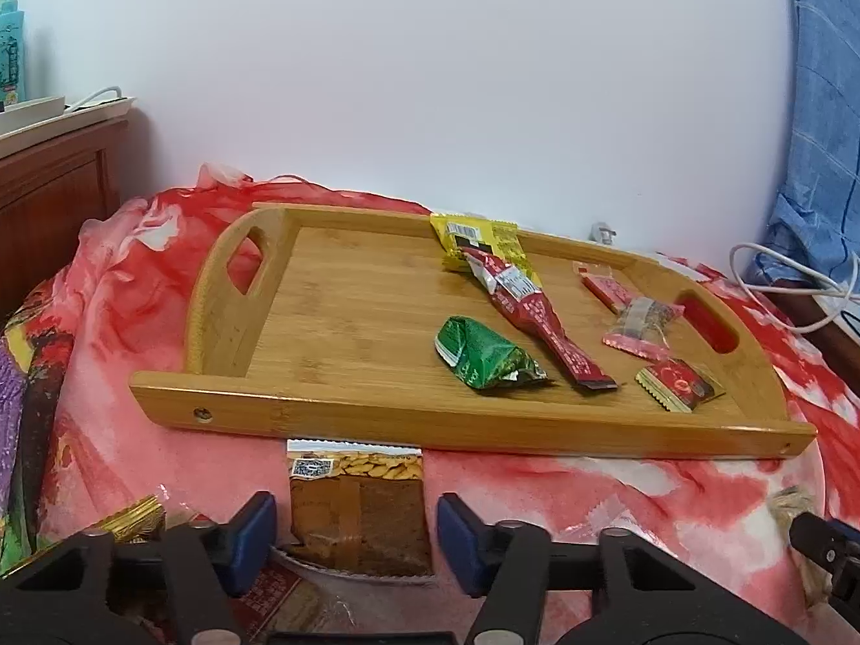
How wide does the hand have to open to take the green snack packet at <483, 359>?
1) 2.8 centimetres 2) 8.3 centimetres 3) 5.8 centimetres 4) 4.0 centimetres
1)

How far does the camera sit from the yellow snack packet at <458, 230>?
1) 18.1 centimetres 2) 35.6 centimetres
2)

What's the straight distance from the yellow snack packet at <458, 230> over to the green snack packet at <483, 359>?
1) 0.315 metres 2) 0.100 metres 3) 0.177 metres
3)

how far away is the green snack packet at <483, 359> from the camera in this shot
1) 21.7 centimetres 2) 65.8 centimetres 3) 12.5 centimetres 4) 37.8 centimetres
1)

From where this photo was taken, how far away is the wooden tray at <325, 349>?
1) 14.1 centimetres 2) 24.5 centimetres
2)

